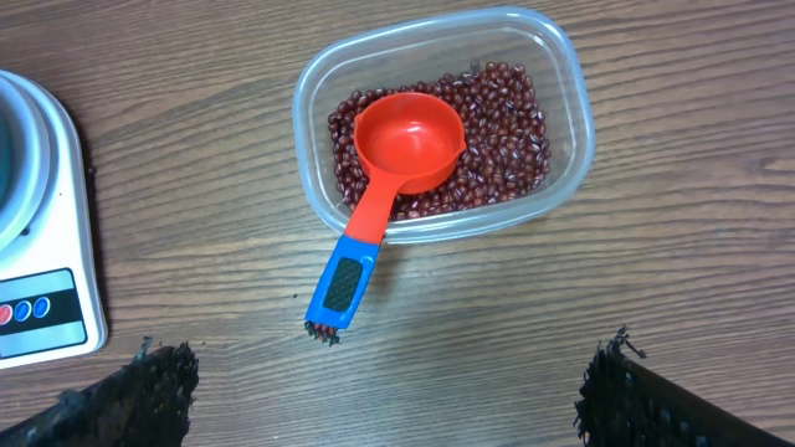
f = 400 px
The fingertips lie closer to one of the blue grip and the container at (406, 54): the blue grip.
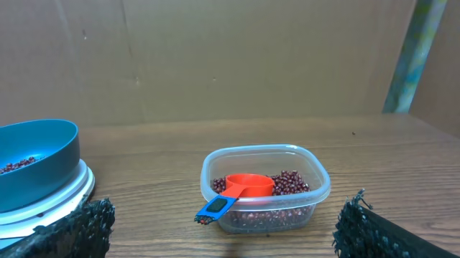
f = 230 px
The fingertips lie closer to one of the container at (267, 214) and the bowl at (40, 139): the container.
